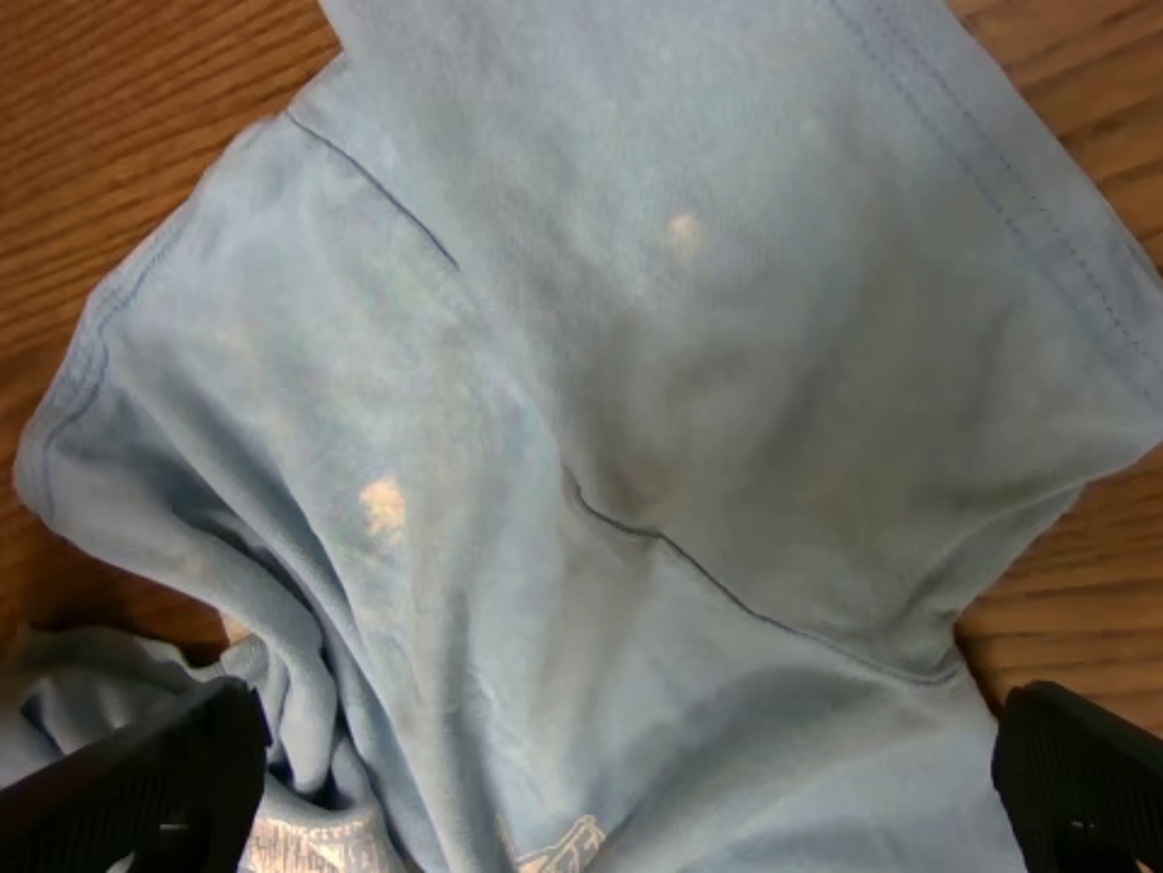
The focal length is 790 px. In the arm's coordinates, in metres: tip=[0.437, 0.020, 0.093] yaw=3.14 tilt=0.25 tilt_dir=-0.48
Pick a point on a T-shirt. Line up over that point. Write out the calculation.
T-shirt: pixel (623, 350)
Where the gripper would land: (725, 457)
Offset right in the image ~ -0.025 m
Offset up in the image ~ 0.024 m
Image right, in the arm's axes = (cos(yaw), sin(yaw)) = (cos(3.14), sin(3.14)) = (-1.000, 0.002)
Image up, in the arm's axes = (-sin(yaw), cos(yaw)) = (-0.002, -1.000)
Move = offset right * image right + offset up * image up = -0.025 * (-1.000, 0.002) + 0.024 * (-0.002, -1.000) = (0.025, -0.024) m
Target = tip + move = (0.437, 0.020) + (0.025, -0.024) = (0.462, -0.004) m
Length of the move = sqrt(0.025**2 + (-0.024)**2) = 0.035 m
Lined up already (within 0.02 m)? 0.035 >= 0.02, so no
